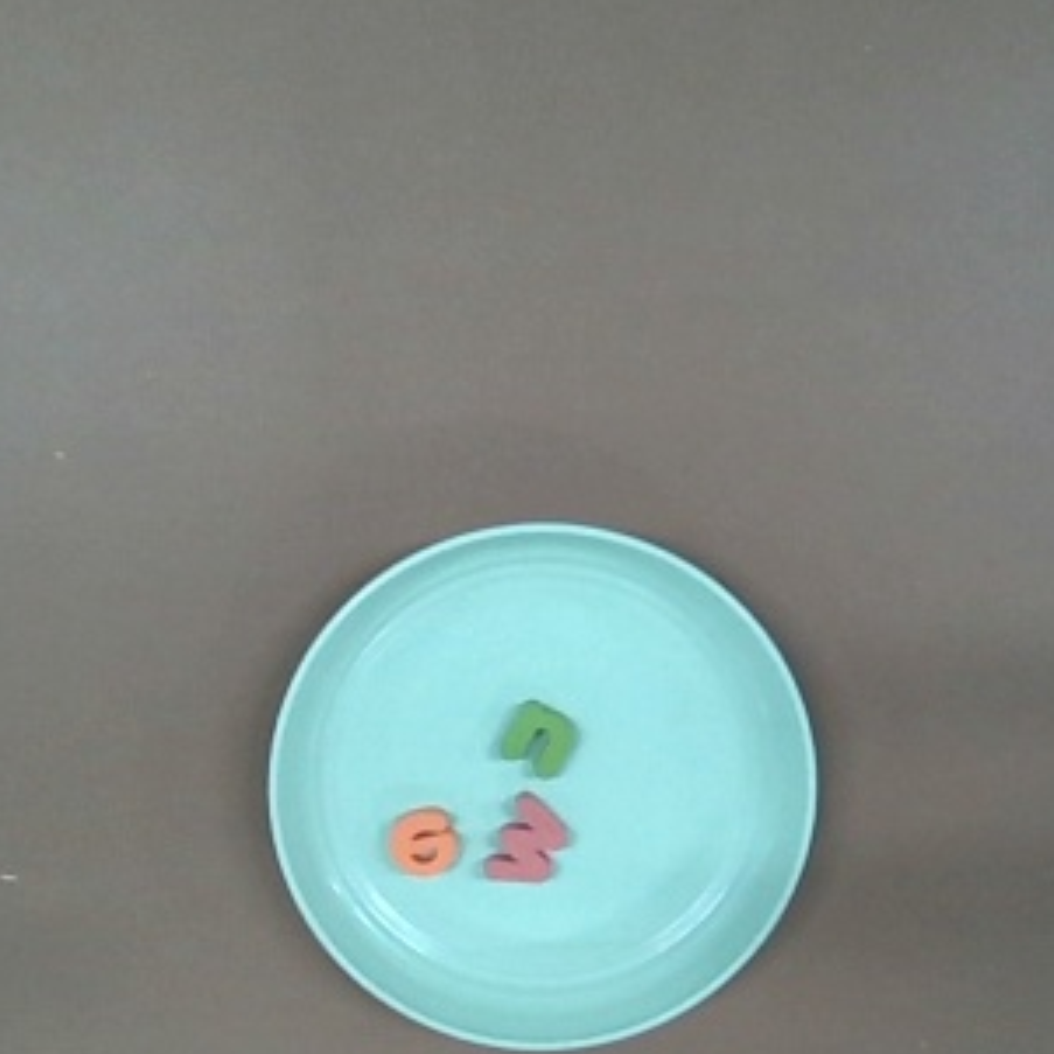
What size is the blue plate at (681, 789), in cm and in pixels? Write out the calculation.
Real size ≈ 19.7 cm
Edge pixels: (271, 787), (814, 787)
Size in pixels = 814 - 271 = 543 px
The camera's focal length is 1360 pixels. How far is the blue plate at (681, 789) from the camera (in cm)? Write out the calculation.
Distance = focal length · real size / size in pixels = 1360 · 19.7 / 543 = 49.3 cm
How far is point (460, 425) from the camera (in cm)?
48.5
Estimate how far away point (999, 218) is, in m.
0.471
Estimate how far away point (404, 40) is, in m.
0.457
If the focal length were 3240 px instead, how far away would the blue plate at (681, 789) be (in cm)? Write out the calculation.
Distance = focal length · real size / size in pixels = 3240 · 19.7 / 543 = 117.5 cm
